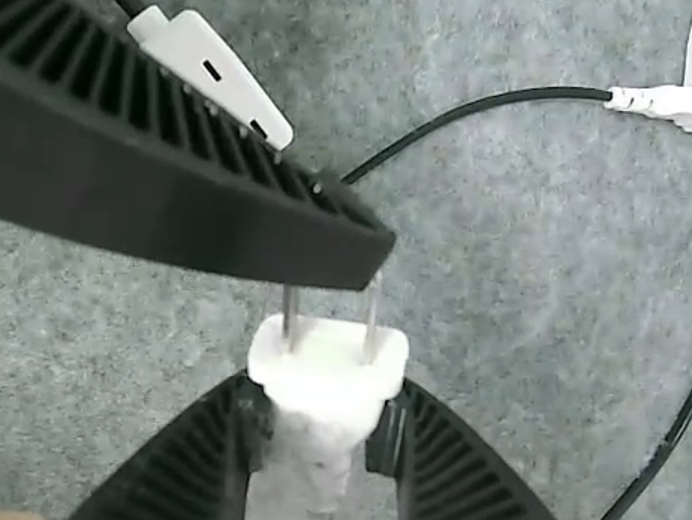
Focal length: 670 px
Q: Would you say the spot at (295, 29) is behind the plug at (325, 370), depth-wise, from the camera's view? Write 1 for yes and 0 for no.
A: 1
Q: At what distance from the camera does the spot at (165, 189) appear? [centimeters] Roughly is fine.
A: about 8 cm
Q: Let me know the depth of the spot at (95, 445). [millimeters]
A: about 237 mm
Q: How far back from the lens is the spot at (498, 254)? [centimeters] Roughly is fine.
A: about 26 cm
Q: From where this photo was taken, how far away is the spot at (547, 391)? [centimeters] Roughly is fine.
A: about 27 cm
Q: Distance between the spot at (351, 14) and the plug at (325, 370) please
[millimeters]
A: about 160 mm
